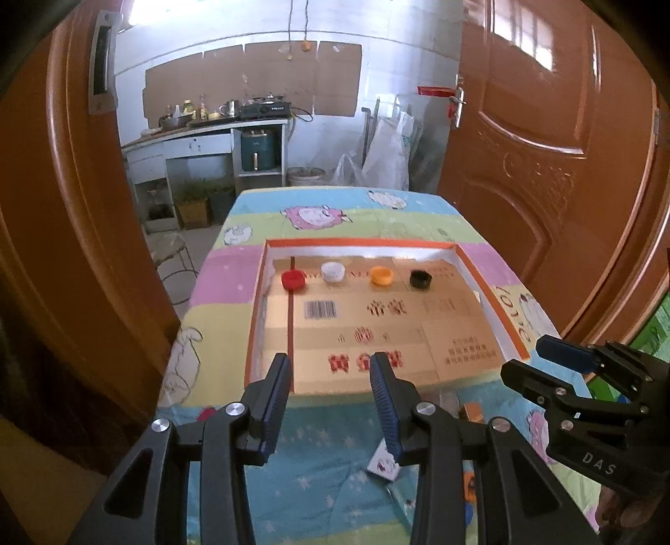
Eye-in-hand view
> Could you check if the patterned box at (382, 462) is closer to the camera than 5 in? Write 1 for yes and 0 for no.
0
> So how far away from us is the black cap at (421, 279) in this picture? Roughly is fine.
14 in
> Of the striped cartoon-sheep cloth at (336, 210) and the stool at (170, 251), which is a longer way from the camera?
the stool
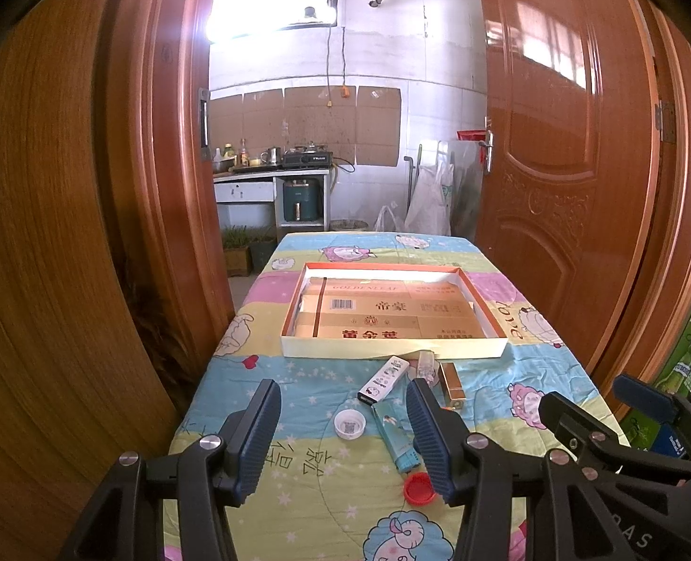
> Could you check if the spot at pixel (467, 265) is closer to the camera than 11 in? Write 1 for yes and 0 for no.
0
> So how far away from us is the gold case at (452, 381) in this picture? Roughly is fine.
12 in
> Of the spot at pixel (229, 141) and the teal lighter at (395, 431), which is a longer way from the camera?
the spot at pixel (229, 141)
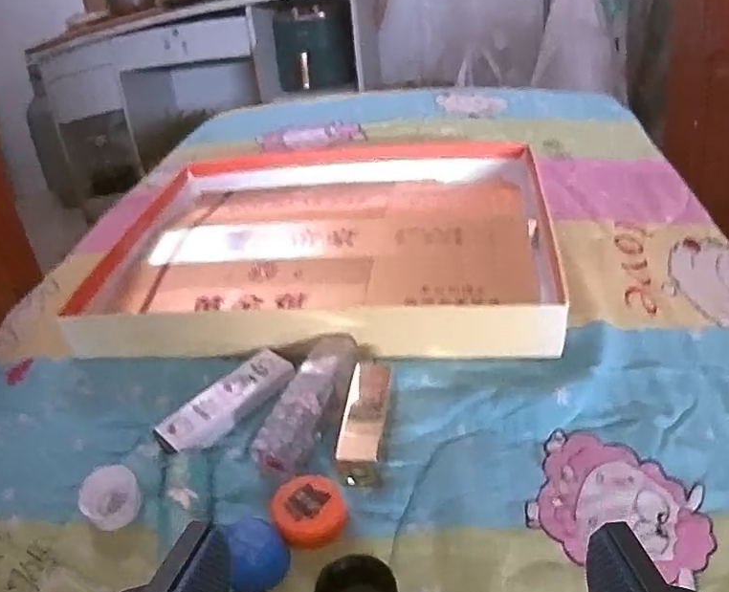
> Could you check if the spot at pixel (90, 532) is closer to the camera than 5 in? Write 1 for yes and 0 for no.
0
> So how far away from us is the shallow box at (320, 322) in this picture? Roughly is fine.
12 in
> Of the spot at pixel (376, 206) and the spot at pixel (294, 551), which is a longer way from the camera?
the spot at pixel (376, 206)
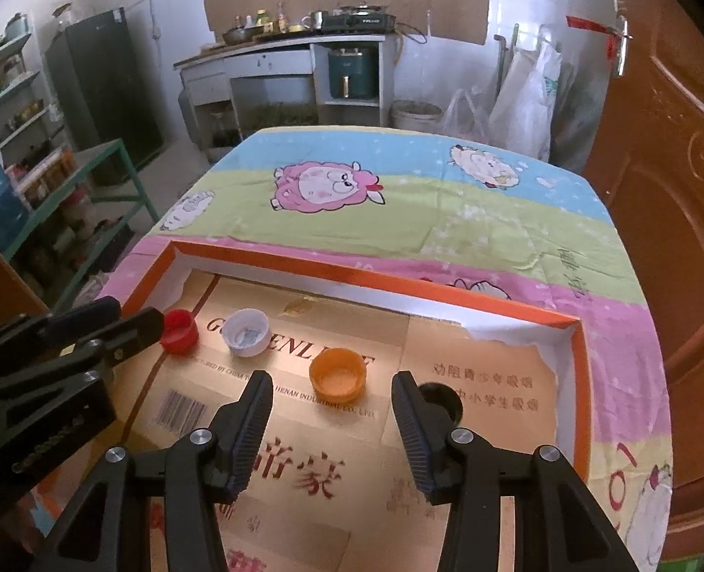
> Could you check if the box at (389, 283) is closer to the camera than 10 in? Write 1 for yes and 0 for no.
1
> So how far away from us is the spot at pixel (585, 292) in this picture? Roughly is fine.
8 in
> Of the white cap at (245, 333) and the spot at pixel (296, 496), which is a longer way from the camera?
the white cap at (245, 333)
